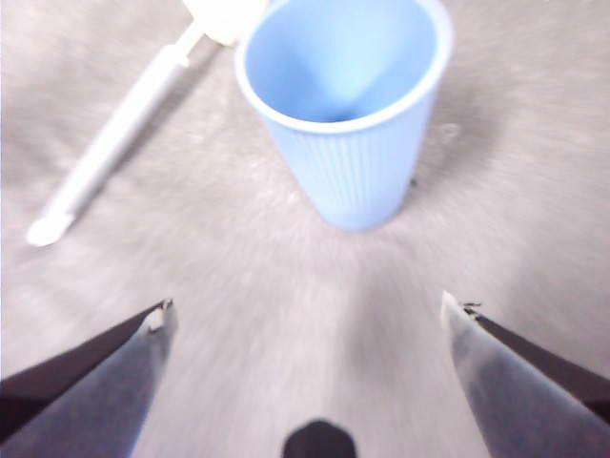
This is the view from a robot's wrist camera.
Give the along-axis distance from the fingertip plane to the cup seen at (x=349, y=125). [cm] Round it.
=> Roughly 4 cm
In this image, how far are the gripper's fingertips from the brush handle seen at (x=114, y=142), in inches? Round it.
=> Roughly 9 in
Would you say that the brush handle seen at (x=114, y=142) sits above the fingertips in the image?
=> Yes
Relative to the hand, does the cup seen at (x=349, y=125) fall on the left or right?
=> Right
